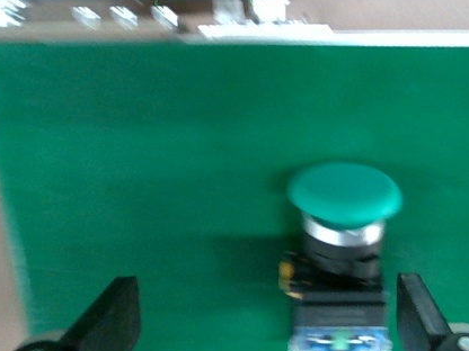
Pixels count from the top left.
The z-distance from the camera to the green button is 16.2 centimetres.
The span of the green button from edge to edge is 2.5 centimetres.
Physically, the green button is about 4.2 centimetres in length.
